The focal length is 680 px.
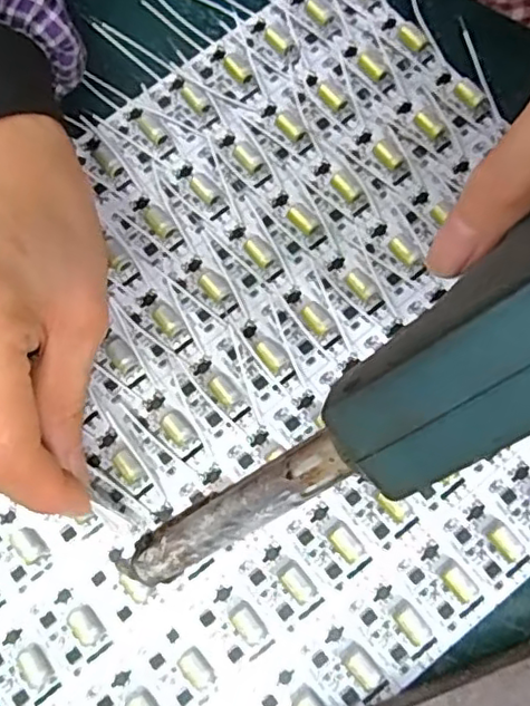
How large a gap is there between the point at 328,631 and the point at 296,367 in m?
0.095

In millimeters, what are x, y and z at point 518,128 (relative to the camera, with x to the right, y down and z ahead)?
(66, -59, 182)

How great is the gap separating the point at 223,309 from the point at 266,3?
0.142 meters

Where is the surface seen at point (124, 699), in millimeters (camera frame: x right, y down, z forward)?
(-49, 120, 232)

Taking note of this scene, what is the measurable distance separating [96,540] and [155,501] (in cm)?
2.5

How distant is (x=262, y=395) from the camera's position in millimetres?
259

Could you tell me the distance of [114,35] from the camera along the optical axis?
29.6 centimetres

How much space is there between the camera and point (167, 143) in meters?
0.284

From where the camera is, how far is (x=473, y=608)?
0.798 feet

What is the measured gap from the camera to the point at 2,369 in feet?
0.608

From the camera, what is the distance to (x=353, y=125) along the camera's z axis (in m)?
0.289

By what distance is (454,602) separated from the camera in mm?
243

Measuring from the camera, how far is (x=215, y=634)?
0.781 feet

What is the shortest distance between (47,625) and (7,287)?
4.98 inches

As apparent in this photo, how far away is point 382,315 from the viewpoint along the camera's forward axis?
0.268 meters

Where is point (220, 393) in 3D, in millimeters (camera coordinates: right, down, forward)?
(-17, 15, 253)

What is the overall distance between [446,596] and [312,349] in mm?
101

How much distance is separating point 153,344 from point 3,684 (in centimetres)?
13.1
